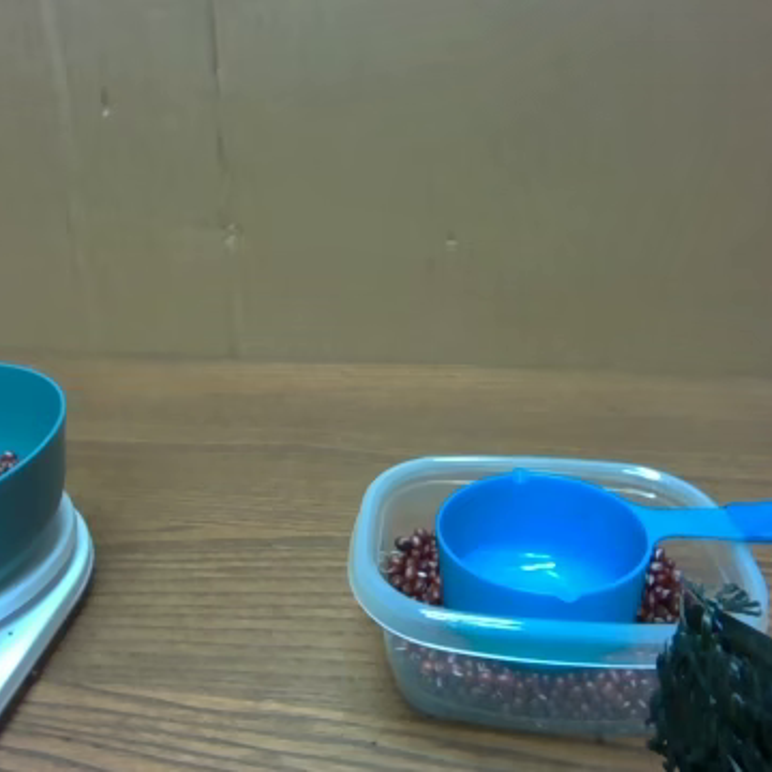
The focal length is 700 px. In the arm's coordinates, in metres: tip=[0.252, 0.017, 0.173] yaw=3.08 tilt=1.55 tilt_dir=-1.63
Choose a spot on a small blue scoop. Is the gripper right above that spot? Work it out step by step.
Small blue scoop: at (543, 543)
Spot straight below the gripper: below the picture
Offset right in the picture ≈ 0.094 m
Offset up in the picture ≈ 0.190 m
Picture right, in the arm's axes = (cos(yaw), sin(yaw)) = (cos(3.08), sin(3.08)) = (-0.998, 0.062)
Picture up, in the arm's axes = (-sin(yaw), cos(yaw)) = (-0.062, -0.998)
Move = offset right * picture right + offset up * picture up = 0.094 * (-0.998, 0.062) + 0.190 * (-0.062, -0.998) = (-0.106, -0.184) m
New position = tip + move = (0.252, 0.017) + (-0.106, -0.184) = (0.146, -0.167) m
Distance to move = sqrt((-0.106)^2 + (-0.184)^2) = 0.212 m
Lined up (within 0.02 m)? 0.212 >= 0.02, so no
